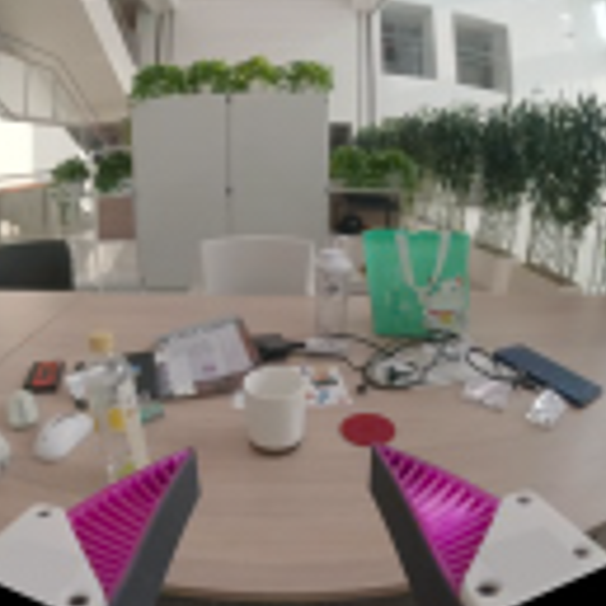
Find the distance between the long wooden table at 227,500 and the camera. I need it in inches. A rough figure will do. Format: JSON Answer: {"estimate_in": 19}
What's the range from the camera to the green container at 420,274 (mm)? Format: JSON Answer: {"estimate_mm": 938}
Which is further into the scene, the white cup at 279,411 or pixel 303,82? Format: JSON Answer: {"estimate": "pixel 303,82"}
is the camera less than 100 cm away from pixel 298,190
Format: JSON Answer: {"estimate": false}
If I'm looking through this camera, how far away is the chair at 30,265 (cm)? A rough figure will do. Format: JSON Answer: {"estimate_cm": 158}
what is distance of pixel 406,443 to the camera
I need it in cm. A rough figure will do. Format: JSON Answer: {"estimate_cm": 60}
